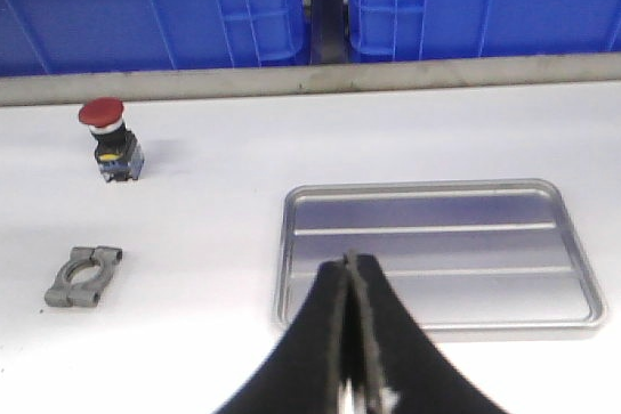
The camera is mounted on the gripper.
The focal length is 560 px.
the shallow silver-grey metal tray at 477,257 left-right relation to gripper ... right
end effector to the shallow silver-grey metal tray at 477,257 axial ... 0.283 metres
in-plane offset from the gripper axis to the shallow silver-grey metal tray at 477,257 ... right 0.103 metres, then down 0.162 metres
